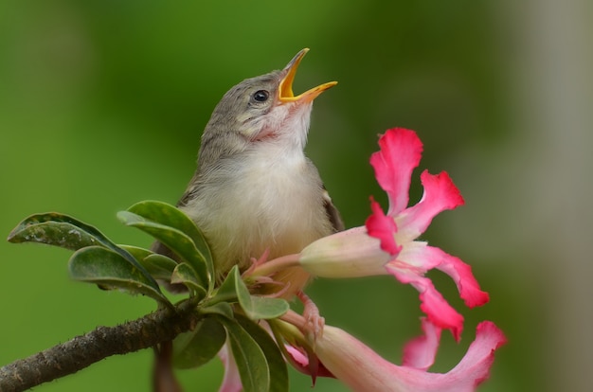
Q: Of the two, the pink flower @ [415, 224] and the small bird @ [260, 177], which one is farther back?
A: small bird
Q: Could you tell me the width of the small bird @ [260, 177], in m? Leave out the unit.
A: 0.036
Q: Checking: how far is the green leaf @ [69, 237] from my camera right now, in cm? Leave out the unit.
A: 33.0
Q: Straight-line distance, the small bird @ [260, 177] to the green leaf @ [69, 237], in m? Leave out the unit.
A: 0.073
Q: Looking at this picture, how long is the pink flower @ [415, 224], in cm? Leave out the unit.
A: 4.9
